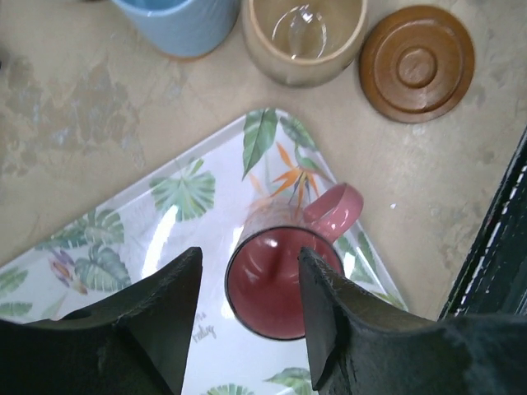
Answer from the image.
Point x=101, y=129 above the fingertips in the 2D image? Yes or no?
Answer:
Yes
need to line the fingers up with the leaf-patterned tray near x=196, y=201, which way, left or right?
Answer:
Left
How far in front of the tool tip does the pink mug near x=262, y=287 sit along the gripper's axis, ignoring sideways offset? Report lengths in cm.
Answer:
About 6.5 cm
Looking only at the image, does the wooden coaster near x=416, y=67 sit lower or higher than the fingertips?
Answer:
Higher
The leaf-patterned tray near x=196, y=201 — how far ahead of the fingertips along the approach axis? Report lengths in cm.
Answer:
About 14.9 cm
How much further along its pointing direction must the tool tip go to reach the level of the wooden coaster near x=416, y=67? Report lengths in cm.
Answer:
About 22.3 cm
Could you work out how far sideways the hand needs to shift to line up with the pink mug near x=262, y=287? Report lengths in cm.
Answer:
Right: 0.3 cm
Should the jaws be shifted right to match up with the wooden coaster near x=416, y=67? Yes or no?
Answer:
Yes
